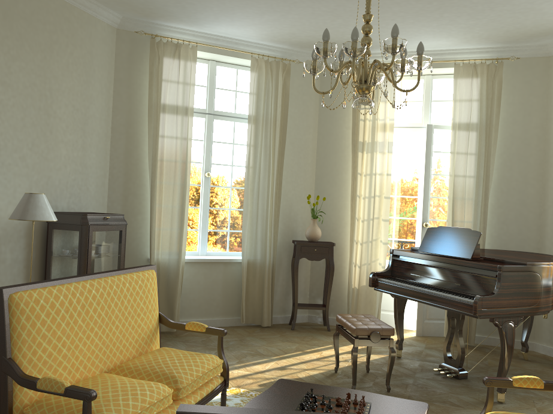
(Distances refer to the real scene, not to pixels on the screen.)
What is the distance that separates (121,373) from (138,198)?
3.41 metres

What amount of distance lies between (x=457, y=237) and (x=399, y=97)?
110 inches

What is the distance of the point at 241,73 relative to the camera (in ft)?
23.2

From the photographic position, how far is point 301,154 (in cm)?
712

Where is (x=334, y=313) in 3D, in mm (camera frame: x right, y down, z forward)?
(769, 1429, 7094)

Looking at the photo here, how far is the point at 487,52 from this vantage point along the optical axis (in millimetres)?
6433

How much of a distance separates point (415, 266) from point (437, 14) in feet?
8.49

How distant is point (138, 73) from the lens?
6.20 m

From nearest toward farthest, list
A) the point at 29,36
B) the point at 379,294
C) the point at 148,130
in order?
the point at 29,36 < the point at 148,130 < the point at 379,294

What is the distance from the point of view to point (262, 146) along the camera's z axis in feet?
22.0

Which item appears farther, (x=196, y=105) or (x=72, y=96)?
(x=196, y=105)

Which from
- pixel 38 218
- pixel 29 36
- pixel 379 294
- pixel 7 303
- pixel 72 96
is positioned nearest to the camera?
pixel 7 303

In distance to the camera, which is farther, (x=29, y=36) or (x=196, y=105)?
(x=196, y=105)

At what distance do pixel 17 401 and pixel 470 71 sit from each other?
19.2 feet

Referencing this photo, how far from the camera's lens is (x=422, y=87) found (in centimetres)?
706

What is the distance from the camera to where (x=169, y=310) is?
6188 mm

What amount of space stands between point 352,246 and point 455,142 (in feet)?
5.98

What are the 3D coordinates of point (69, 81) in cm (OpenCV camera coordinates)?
(-211, -129, 544)

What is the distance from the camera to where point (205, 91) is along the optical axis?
6.88 metres

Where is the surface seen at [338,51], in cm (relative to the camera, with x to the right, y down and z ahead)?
(81, -202, 686)

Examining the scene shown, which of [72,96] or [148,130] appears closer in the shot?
[72,96]

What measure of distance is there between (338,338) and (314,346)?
0.99 meters

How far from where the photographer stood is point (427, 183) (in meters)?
6.71
